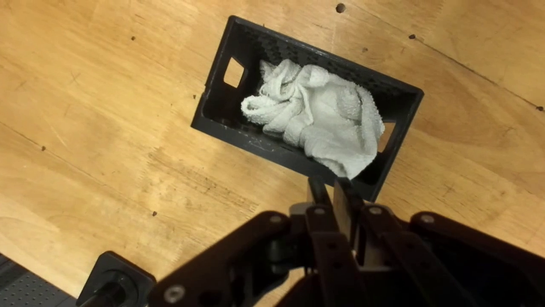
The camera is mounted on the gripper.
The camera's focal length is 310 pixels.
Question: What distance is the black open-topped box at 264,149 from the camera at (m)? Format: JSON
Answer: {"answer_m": 0.210}

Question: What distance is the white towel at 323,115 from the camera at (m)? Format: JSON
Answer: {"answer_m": 0.233}

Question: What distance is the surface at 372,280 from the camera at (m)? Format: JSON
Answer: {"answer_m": 0.091}

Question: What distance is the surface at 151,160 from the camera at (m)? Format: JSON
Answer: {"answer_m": 0.360}

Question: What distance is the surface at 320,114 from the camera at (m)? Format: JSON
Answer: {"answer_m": 0.234}

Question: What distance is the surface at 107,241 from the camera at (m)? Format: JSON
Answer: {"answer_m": 0.377}

